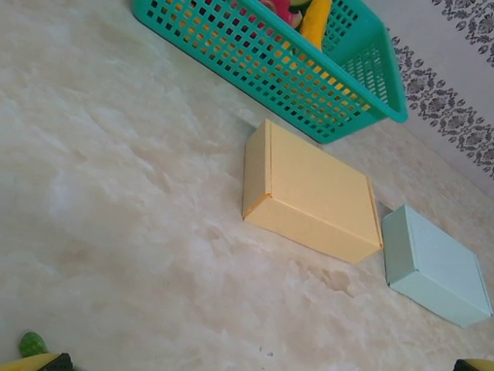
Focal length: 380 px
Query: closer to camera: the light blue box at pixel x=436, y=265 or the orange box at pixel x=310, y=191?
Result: The orange box.
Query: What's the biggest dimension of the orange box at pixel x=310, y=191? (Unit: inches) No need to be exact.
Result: ~6in.
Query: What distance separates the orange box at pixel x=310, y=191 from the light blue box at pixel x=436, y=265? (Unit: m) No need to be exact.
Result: ~0.20m.
